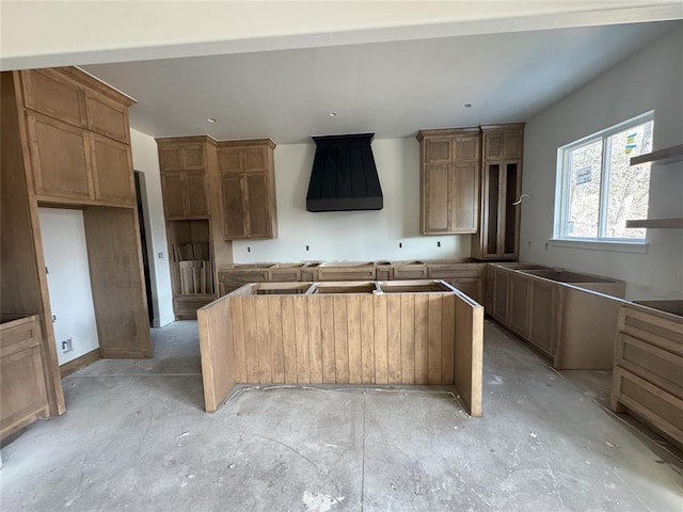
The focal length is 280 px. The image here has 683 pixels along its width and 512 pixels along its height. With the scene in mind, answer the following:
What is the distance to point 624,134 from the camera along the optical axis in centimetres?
269

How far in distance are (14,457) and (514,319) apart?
4613 millimetres

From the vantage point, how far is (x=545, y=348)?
2871mm

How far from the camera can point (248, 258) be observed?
5090 millimetres

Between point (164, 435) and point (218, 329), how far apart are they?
2.55ft

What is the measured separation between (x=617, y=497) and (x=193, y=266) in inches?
198

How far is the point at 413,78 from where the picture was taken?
2.75m

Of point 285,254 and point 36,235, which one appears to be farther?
point 285,254

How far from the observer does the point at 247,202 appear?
4.61 meters

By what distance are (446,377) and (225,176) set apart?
13.9ft

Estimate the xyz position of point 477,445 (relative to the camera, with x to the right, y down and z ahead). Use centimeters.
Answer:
(87, 122, 179)

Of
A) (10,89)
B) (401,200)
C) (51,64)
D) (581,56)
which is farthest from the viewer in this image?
(401,200)

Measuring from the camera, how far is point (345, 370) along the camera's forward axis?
2.50 metres

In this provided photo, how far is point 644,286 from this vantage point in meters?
2.43

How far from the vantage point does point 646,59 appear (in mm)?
2344

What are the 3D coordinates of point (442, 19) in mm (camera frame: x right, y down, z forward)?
(435, -1018, 1200)

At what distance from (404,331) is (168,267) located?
3.92 meters

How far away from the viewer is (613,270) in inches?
108

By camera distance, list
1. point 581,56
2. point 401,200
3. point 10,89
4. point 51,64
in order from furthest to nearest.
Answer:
point 401,200 > point 581,56 > point 10,89 > point 51,64

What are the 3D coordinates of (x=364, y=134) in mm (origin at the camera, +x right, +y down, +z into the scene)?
(362, -1913, 4398)

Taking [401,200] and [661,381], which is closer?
[661,381]

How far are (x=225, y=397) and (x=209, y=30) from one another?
252 cm

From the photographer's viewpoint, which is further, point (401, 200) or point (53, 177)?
point (401, 200)
